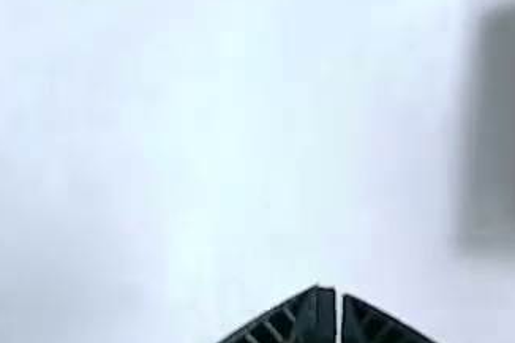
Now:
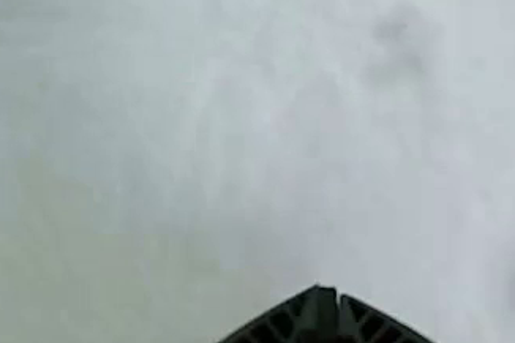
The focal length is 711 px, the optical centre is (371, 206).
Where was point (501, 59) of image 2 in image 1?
out of view
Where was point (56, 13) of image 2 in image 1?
out of view
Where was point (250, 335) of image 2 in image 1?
on the gripper
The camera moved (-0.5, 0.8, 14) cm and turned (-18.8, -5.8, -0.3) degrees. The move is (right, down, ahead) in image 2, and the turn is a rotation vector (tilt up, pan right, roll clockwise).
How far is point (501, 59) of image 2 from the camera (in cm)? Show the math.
Same point in image 1: out of view, so can't triangulate
Estimated depth: about 16.4 cm
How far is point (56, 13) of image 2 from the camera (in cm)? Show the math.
Same point in image 1: out of view, so can't triangulate
Estimated depth: about 17.6 cm
